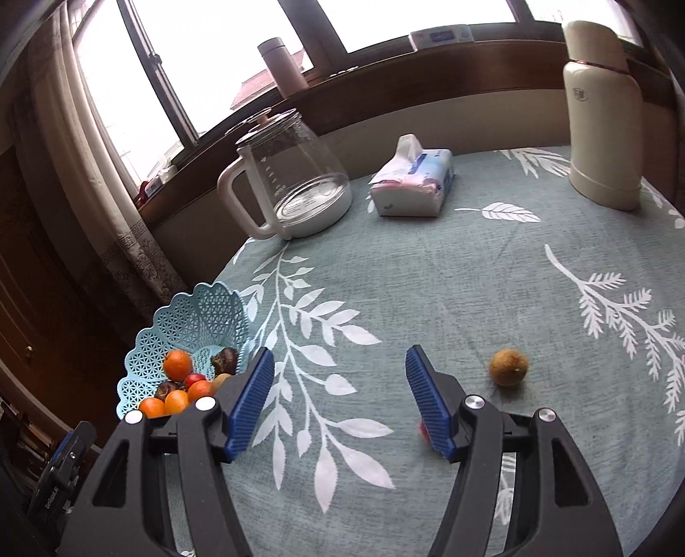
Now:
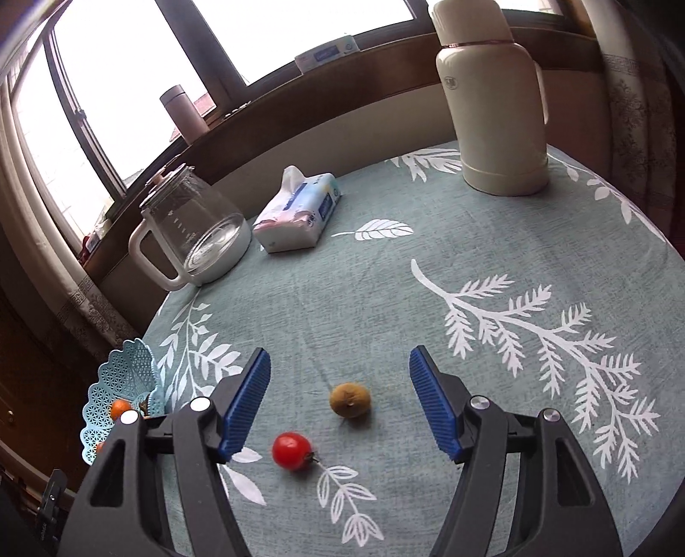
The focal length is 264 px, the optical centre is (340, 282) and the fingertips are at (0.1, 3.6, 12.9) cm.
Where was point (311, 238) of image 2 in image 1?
[436, 207]
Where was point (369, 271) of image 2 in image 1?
[506, 247]
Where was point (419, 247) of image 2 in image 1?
[549, 235]
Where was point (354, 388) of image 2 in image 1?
[518, 354]
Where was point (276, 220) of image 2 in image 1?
[401, 182]
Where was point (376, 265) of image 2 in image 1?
[513, 243]
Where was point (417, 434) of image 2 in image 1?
[563, 404]
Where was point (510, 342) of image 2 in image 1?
[627, 329]
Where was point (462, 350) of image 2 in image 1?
[595, 331]
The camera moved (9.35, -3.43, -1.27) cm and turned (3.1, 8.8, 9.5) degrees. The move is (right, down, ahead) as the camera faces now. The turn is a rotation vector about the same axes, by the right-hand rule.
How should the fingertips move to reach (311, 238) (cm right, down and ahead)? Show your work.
Same point in image 1: (436, 207)
Lens distortion: too large to triangulate
Depth ≈ 33.9 cm
Right of the camera = (x − centre x) × depth / focal length = (311 − 340) × 33.9 / 264 = -3.7 cm
Down from the camera = (y − centre y) × depth / focal length = (238 − 282) × 33.9 / 264 = -5.6 cm
Offset = (right, down, depth) − fingertips = (-3.7, -5.6, 33.9) − (0.1, 3.6, 12.9) = (-3.8, -9.2, 21.0) cm
Is that point where the fingertips would close? no
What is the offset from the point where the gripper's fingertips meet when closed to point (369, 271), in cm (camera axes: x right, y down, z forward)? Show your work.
Same point in image 1: (506, 247)
Lens distortion: too large to triangulate
Depth ≈ 26.2 cm
Right of the camera = (x − centre x) × depth / focal length = (369 − 340) × 26.2 / 264 = 2.9 cm
Down from the camera = (y − centre y) × depth / focal length = (271 − 282) × 26.2 / 264 = -1.1 cm
Offset = (right, down, depth) − fingertips = (2.9, -1.1, 26.2) − (0.1, 3.6, 12.9) = (2.8, -4.7, 13.3) cm
Is that point where the fingertips would close? no
